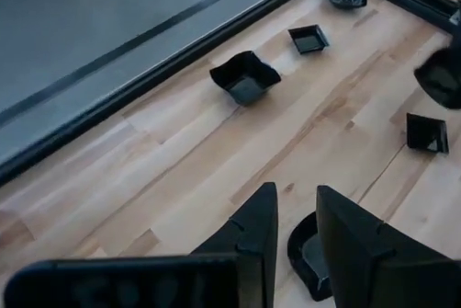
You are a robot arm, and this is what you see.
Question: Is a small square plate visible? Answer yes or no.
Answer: yes

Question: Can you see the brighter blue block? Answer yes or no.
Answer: no

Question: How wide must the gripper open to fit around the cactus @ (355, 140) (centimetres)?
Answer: no cactus visible

